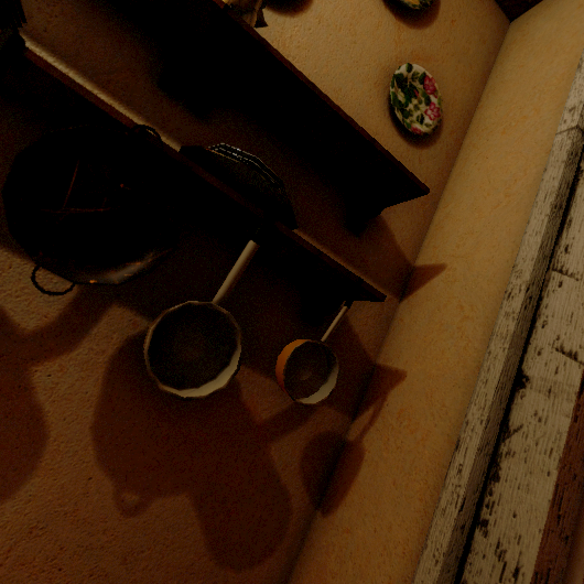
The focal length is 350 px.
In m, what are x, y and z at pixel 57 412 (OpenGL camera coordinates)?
(-0.62, -0.32, -0.92)

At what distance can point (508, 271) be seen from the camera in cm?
112

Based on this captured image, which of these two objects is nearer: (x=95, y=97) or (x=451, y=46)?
(x=95, y=97)

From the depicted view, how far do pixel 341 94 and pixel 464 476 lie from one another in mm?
1312

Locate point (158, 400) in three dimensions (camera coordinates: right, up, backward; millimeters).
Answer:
(-394, -318, -1034)

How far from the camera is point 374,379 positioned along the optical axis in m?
1.36

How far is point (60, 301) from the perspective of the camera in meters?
0.92

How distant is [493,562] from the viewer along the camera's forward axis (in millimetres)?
795

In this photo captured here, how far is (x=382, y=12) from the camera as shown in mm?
1437

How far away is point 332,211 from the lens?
4.32 ft

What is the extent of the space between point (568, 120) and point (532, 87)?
402 millimetres

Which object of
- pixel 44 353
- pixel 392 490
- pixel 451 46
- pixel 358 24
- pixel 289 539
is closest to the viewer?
pixel 44 353

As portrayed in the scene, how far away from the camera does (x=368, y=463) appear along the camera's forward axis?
1191 millimetres

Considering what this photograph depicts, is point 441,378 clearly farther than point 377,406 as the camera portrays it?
No

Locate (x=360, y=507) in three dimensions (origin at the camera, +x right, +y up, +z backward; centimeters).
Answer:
(22, -68, -113)

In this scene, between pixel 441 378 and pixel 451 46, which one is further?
pixel 451 46

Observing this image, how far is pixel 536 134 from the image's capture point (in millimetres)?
1306

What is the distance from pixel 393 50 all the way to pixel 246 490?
1779 millimetres

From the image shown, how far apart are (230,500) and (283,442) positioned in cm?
24

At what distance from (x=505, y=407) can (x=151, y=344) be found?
0.91 m

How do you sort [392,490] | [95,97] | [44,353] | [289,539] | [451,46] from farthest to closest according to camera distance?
[451,46]
[289,539]
[392,490]
[44,353]
[95,97]

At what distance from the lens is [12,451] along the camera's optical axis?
0.88 metres

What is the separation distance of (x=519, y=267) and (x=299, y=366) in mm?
704
